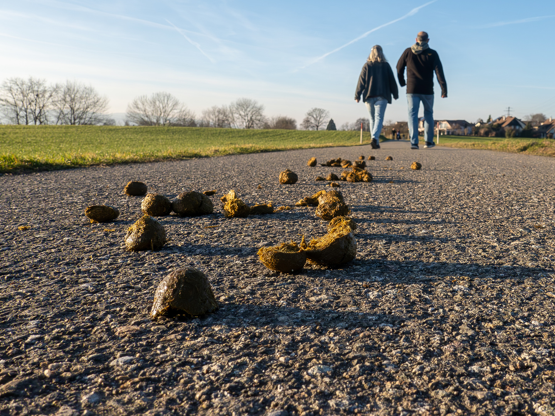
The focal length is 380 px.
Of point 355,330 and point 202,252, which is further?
point 202,252

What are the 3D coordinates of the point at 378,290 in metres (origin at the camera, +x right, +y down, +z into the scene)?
(0.49, 0.40, 1.81)

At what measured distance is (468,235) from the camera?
9.05 feet

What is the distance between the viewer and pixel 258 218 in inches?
132

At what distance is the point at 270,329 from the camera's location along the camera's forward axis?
1465 mm

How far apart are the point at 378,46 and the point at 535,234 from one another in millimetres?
10565

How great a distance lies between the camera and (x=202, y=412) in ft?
3.35

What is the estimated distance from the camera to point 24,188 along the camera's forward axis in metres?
4.97

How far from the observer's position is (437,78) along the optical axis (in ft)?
35.7

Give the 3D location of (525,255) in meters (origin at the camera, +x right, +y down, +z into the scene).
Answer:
(1.52, 0.29, 2.29)

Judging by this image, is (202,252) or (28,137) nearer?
(202,252)

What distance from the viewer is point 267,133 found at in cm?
4798

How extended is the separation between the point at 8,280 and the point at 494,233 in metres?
3.13

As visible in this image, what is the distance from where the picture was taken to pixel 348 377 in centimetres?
117

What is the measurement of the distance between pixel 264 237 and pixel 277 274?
71cm

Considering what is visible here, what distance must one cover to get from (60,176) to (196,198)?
3945mm

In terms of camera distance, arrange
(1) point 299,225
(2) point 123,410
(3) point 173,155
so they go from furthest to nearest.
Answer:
(3) point 173,155 → (1) point 299,225 → (2) point 123,410

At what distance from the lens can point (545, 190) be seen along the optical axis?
15.6ft

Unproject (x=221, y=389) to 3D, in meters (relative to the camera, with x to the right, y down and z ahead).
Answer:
(-0.17, 0.54, 1.12)

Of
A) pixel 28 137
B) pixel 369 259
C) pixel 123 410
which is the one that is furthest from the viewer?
pixel 28 137

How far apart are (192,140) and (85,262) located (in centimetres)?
3090

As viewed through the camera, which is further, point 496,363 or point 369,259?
point 369,259

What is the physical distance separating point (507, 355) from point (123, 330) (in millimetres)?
1392
